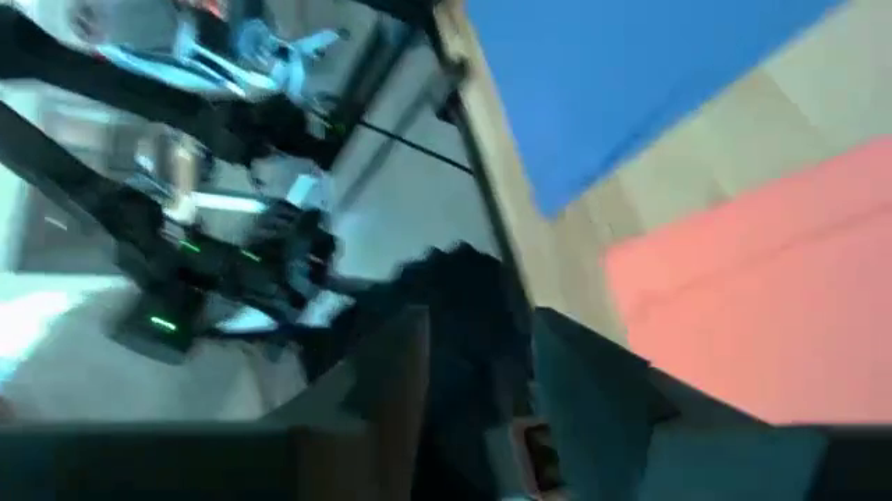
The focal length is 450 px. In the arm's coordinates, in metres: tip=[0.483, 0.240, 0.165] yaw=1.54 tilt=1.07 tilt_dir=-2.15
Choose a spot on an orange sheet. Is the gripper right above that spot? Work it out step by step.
Orange sheet: at (754, 285)
Spot straight below the gripper: (783, 318)
Error right in the image ≈ -0.011 m
Error up in the image ≈ 0.015 m
Image right, in the arm's axes = (cos(yaw), sin(yaw)) = (cos(1.54), sin(1.54)) = (0.031, 1.000)
Image up, in the arm's axes = (-sin(yaw), cos(yaw)) = (-1.000, 0.031)
Move = error right * image right + error up * image up = -0.011 * (0.031, 1.000) + 0.015 * (-1.000, 0.031) = (-0.015, -0.011) m
New position = tip + move = (0.483, 0.240) + (-0.015, -0.011) = (0.468, 0.229) m
Distance to move = sqrt((-0.015)^2 + (-0.011)^2) = 0.019 m
Lined up (within 0.02 m)? 0.019 < 0.02, so yes
